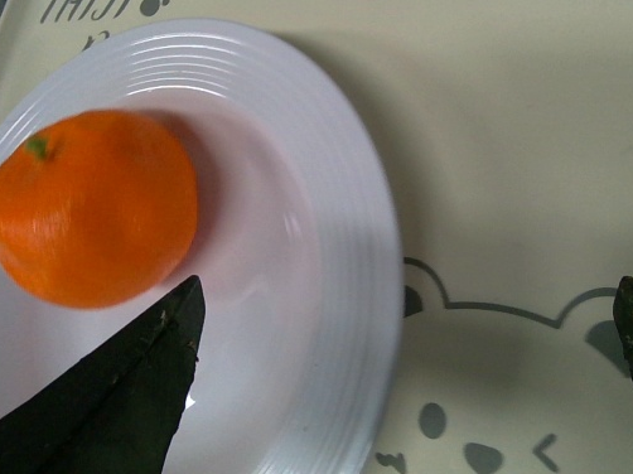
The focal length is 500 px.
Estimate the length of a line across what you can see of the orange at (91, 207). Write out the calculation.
Real size ≈ 6.9 cm
Opposite edges: (50, 125), (135, 294)
Apparent size = √((135 − 50)² + (294 − 125)²) = 189 px
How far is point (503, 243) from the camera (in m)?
0.17
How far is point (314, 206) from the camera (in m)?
0.17
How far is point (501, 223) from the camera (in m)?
0.17
